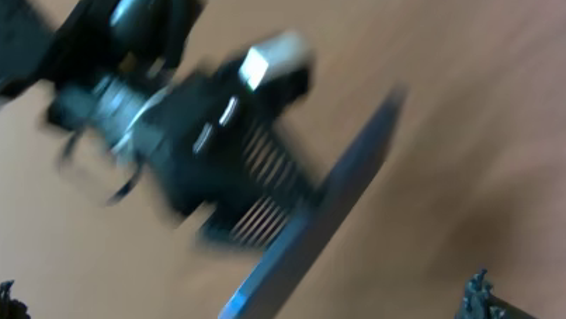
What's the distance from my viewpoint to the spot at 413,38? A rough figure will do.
around 54 centimeters

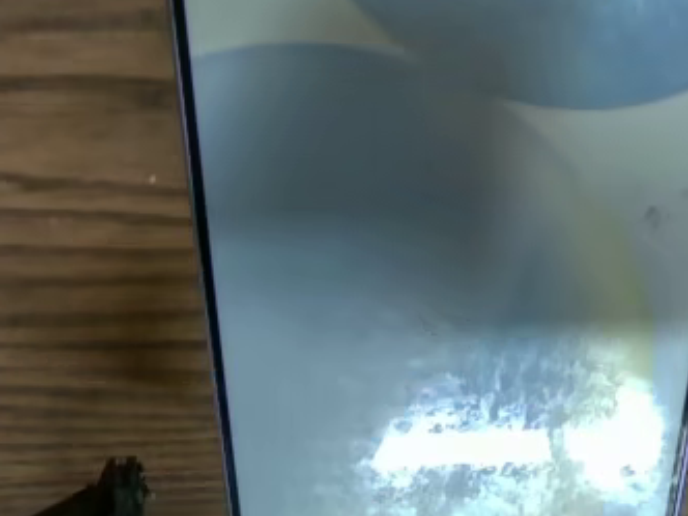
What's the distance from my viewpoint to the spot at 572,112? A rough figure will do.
around 9 centimeters

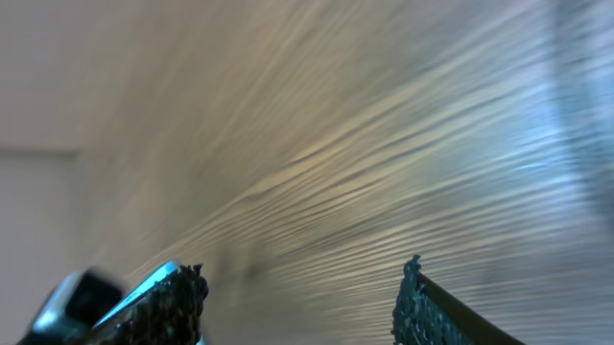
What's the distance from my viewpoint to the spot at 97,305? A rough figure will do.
around 24 centimeters

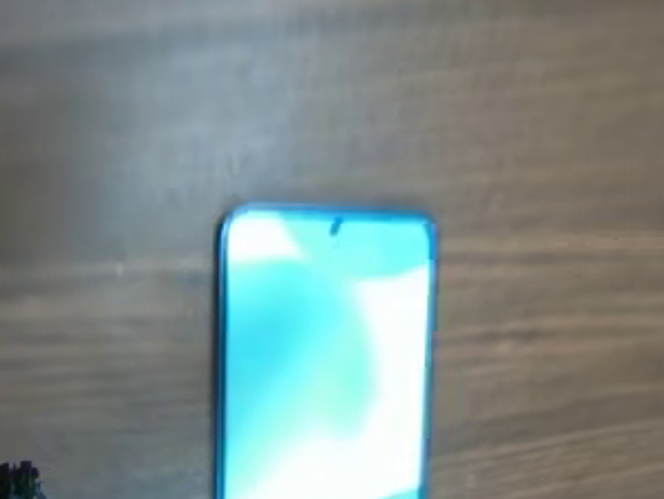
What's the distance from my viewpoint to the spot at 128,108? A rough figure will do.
around 23 centimeters

